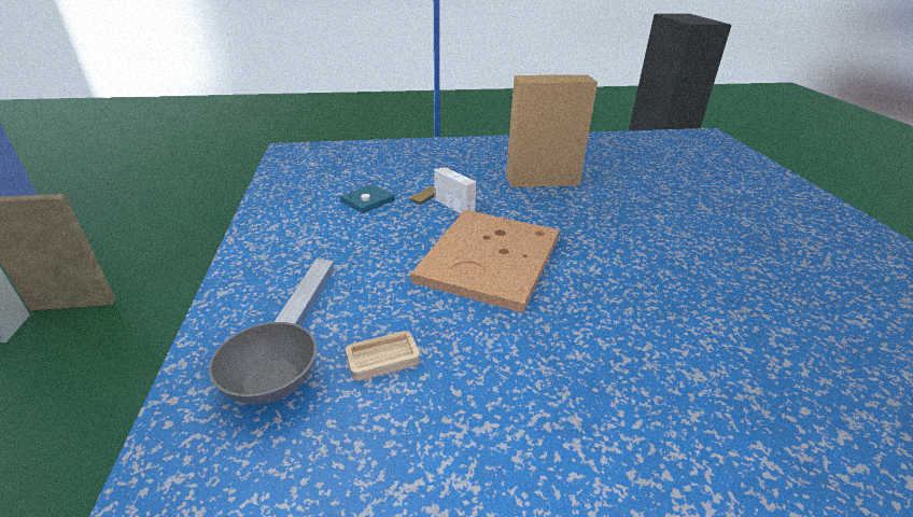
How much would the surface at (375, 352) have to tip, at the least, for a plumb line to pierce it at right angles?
about 2°

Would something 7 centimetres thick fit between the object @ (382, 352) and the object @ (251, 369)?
nope

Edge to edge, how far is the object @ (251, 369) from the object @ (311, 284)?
about 2 centimetres

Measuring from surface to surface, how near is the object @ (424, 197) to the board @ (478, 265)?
about 10 centimetres

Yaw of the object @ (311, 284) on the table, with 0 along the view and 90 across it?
about 7°

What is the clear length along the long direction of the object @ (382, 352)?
about 7 centimetres

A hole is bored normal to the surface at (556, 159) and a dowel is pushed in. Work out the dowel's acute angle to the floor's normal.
about 90°

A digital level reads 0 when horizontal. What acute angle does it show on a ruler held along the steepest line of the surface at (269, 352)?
about 44°

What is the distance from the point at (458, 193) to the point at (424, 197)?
about 8 centimetres

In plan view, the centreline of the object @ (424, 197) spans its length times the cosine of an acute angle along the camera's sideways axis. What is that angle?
about 56°

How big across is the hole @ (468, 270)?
about 5 centimetres

